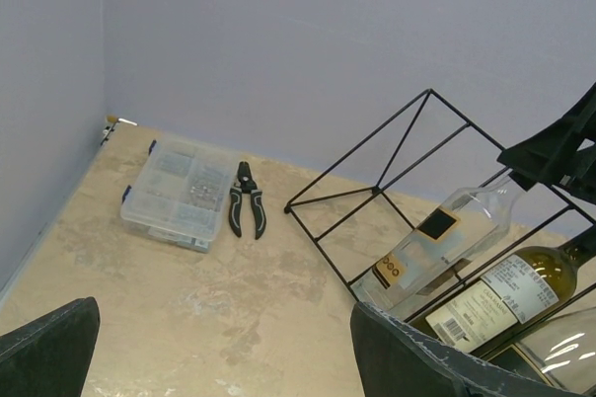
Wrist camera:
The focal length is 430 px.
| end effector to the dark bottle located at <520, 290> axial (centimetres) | 18.5 |
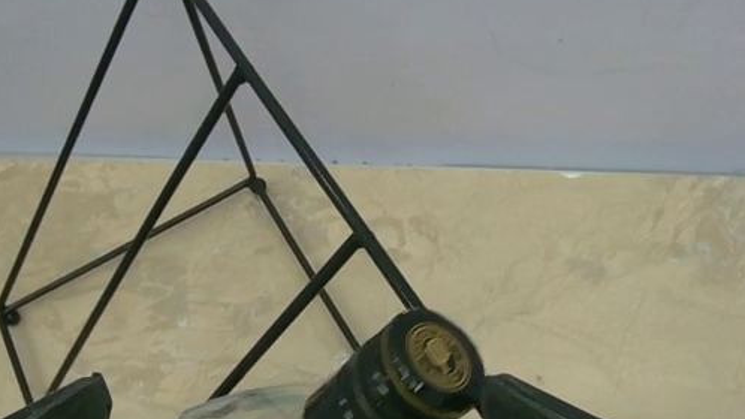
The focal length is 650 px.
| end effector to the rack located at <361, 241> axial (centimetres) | 6.4 |
